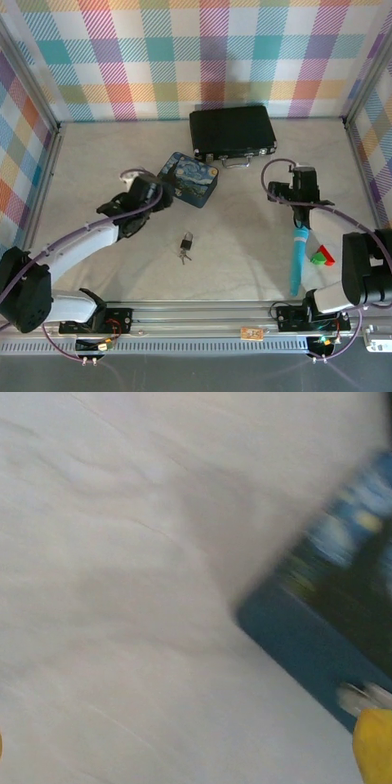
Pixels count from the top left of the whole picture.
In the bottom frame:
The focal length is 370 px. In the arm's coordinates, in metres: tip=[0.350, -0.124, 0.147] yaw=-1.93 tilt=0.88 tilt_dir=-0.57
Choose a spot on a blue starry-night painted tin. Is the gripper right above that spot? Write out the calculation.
Blue starry-night painted tin: pixel (387, 610)
Going straight down, the gripper lands at: (117, 743)
Offset right in the picture ≈ 0.120 m
Offset up in the picture ≈ 0.059 m
Picture right, in the arm's axes = (cos(yaw), sin(yaw)) = (cos(-1.93), sin(-1.93)) = (-0.352, -0.936)
Picture up, in the arm's axes = (-sin(yaw), cos(yaw)) = (0.936, -0.352)
Move = offset right × picture right + offset up × picture up = 0.120 × (-0.352, -0.936) + 0.059 × (0.936, -0.352) = (0.013, -0.133) m
Goal = tip + move = (0.350, -0.124) + (0.013, -0.133) = (0.363, -0.257) m
Length of the move = √(0.013² + (-0.133)²) = 0.134 m
Lined up (within 0.02 m)? 0.134 ≥ 0.02, so no
